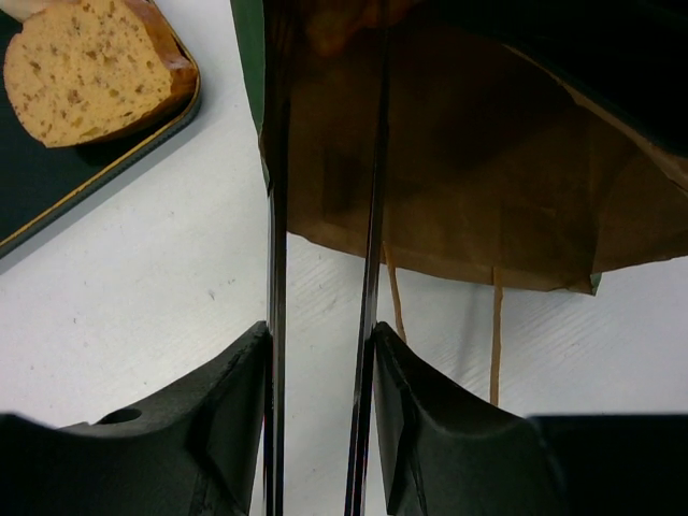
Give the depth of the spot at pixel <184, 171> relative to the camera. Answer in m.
It's 0.298m away.
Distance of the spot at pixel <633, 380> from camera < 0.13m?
Nope
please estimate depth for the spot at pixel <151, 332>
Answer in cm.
The camera is 28.7cm from the spot at pixel <151, 332>.
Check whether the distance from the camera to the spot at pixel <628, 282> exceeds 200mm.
Yep
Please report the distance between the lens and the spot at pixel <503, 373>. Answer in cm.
I'd estimate 26.5cm.
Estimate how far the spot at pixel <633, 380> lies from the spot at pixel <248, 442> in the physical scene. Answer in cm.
My estimate is 25.9cm.
